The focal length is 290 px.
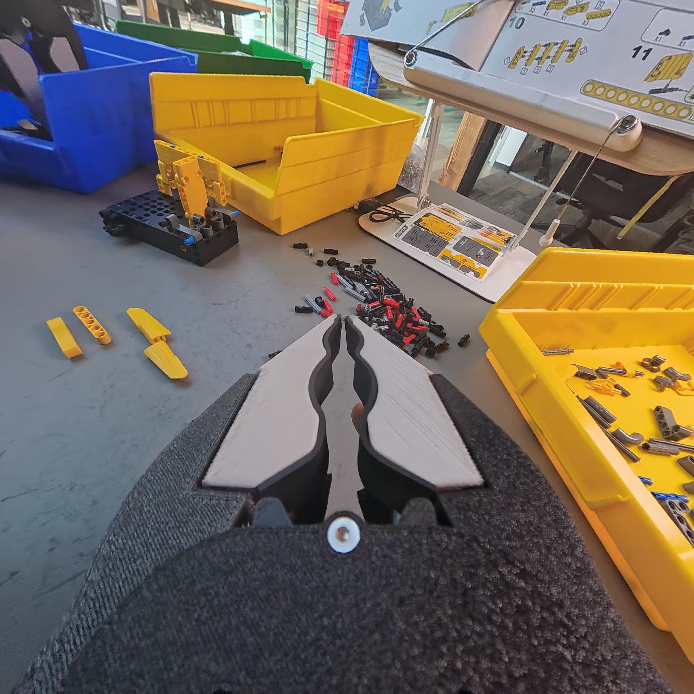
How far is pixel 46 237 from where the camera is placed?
0.27 metres

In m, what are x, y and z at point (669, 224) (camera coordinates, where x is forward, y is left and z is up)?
(2.363, -2.615, 0.996)

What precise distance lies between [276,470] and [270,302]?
21.8 centimetres

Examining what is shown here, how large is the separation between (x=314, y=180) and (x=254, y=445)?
1.063 feet

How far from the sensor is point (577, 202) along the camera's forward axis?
177.9 cm

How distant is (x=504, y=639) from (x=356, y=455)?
15.2 centimetres

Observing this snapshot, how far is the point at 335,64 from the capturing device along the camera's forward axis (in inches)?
163.95

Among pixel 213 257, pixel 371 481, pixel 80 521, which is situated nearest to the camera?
pixel 371 481

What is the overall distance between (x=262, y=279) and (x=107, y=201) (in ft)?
0.70

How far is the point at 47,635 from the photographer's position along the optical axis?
0.12m

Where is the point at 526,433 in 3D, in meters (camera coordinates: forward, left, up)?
(0.221, -0.136, -0.066)

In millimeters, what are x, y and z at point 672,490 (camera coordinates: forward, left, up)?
(205, -229, -101)

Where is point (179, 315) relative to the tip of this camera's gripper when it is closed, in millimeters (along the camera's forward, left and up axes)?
(86, 138, 11)

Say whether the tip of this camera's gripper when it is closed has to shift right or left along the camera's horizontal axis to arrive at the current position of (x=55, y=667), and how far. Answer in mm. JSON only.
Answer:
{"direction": "left", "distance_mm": 41}

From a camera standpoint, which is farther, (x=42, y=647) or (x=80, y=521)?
(x=80, y=521)

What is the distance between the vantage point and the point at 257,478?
6.5 cm

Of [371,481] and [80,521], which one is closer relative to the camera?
[371,481]

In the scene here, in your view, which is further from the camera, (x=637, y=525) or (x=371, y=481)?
(x=637, y=525)

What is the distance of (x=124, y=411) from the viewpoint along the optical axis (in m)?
0.18

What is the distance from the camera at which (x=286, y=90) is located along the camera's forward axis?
0.45 metres

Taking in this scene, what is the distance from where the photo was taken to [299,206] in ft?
1.08

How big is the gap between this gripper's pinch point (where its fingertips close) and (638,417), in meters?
0.27

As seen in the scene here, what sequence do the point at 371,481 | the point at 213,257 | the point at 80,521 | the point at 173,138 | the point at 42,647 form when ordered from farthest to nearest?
the point at 173,138
the point at 213,257
the point at 80,521
the point at 42,647
the point at 371,481

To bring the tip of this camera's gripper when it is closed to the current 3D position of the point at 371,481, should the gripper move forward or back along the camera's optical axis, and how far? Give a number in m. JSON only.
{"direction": "back", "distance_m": 0.077}

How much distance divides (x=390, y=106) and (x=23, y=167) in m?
0.46

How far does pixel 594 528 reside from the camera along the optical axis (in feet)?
0.59

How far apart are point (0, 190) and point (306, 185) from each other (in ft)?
1.05
